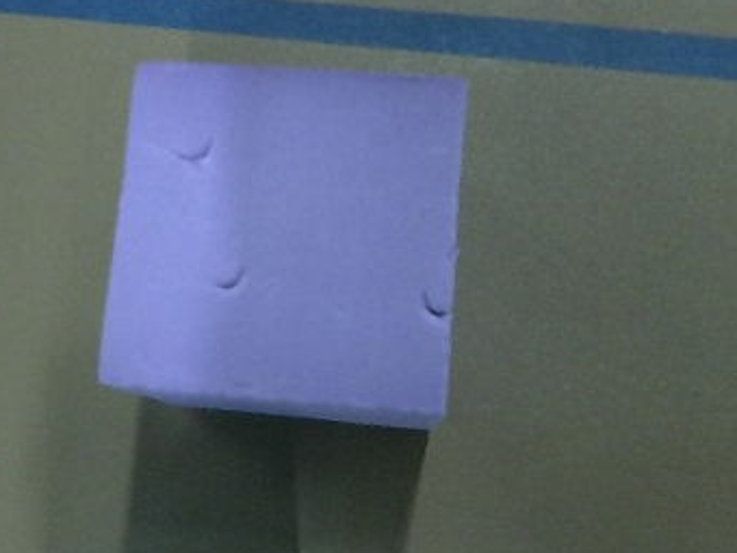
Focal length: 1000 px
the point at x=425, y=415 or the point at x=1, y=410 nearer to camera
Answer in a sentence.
The point at x=425, y=415 is closer to the camera.
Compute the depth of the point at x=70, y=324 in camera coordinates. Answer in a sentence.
It's 23.6 cm away.
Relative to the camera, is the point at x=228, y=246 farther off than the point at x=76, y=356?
No.
